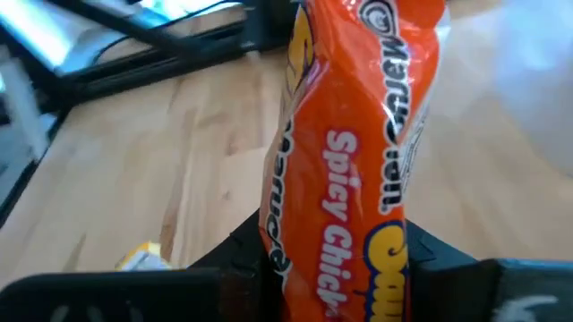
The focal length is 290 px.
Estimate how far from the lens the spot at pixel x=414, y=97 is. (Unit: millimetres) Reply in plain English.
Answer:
From where the picture was taken, the spot at pixel x=414, y=97 is about 61 millimetres away.
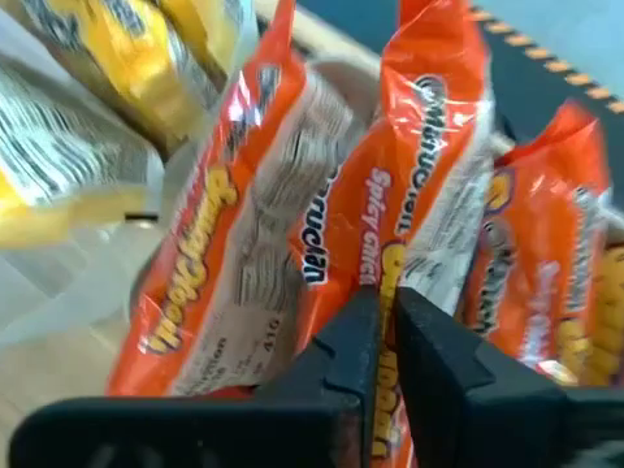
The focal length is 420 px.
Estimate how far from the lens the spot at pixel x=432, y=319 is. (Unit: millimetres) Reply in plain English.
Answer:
From where the picture was taken, the spot at pixel x=432, y=319 is about 83 millimetres away.
